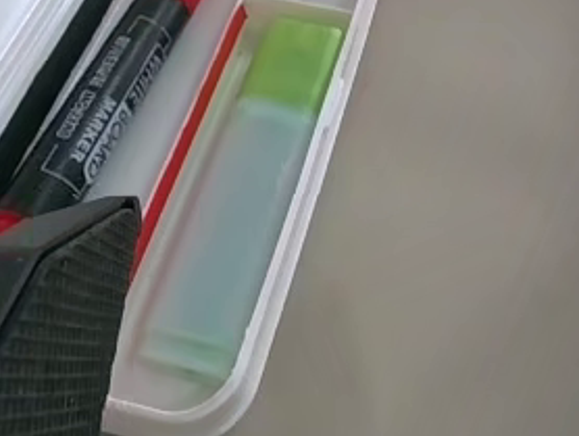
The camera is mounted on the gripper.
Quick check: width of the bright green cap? about 2.5 cm
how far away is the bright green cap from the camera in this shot about 25.4 cm
